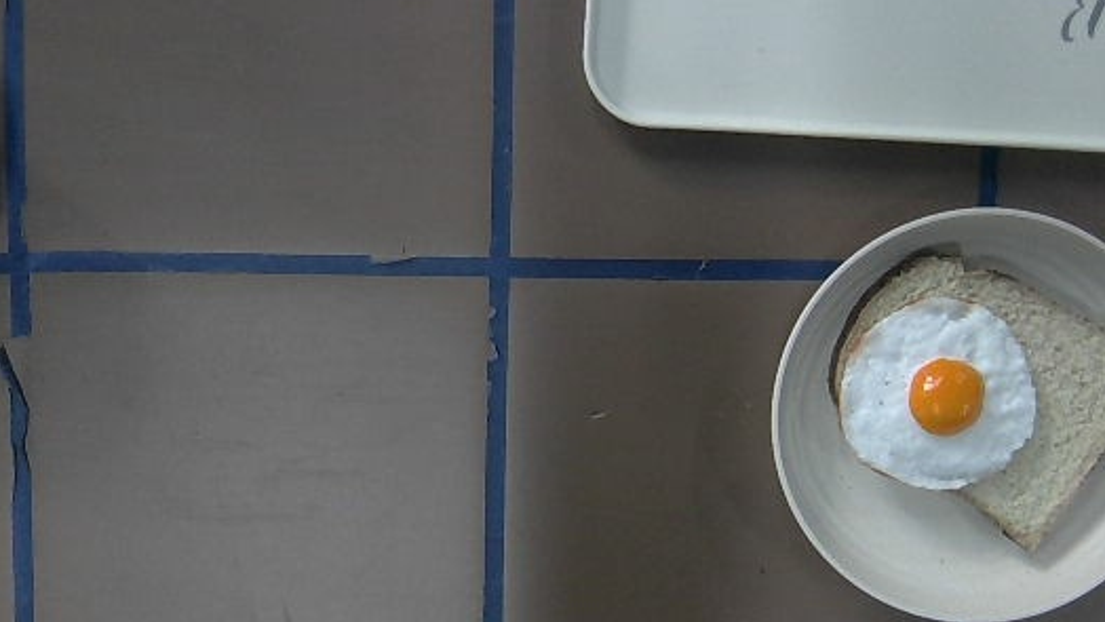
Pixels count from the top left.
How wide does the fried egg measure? 9.0 cm
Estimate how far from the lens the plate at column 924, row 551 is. 49.0 cm
